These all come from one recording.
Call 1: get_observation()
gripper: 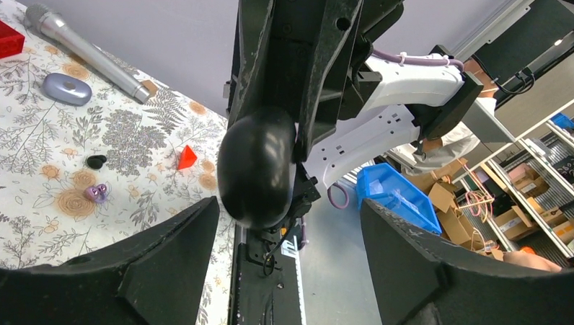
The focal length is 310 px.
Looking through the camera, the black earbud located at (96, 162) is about 453 mm away.
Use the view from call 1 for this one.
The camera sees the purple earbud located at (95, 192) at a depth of 418 mm.
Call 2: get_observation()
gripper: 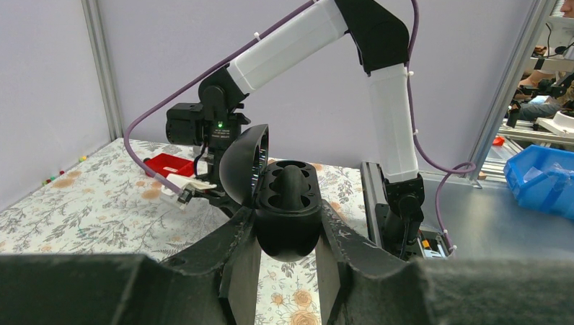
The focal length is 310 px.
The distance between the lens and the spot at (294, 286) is 489 mm.
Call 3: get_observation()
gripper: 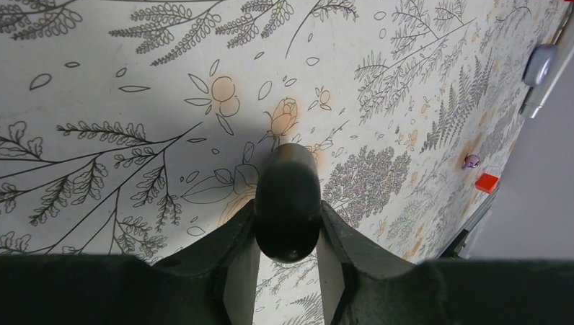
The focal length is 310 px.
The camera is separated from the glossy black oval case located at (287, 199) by 98 mm.
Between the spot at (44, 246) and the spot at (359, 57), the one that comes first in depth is the spot at (44, 246).
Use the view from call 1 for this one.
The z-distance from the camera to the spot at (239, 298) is 461 mm.
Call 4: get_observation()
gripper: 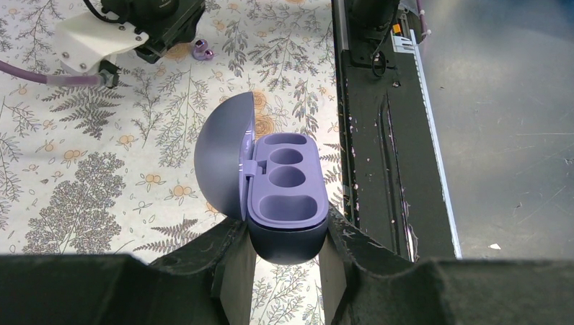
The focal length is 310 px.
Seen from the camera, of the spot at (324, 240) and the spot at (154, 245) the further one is the spot at (154, 245).
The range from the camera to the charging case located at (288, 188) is 106 mm.
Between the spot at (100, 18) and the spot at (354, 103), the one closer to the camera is the spot at (100, 18).
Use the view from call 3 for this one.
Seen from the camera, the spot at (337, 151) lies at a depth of 196 mm.
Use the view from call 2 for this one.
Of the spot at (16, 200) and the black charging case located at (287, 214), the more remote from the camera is the spot at (16, 200).
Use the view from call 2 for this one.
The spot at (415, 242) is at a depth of 583 mm.
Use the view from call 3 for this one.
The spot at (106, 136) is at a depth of 100 mm.
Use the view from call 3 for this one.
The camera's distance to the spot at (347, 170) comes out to 214 mm.
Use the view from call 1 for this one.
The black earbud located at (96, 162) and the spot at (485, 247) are 3554 mm apart.
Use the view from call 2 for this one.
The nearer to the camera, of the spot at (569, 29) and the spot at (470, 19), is the spot at (470, 19).
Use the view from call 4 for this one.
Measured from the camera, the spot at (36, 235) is 319 mm away.
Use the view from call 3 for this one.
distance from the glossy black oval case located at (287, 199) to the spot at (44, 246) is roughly 80 mm
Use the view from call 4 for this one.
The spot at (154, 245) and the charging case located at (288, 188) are 278 mm apart.
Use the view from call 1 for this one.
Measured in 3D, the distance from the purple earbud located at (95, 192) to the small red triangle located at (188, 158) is 170 mm.
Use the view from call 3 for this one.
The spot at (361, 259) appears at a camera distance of 75 mm.
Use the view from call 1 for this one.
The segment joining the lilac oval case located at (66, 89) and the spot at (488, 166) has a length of 4444 mm.
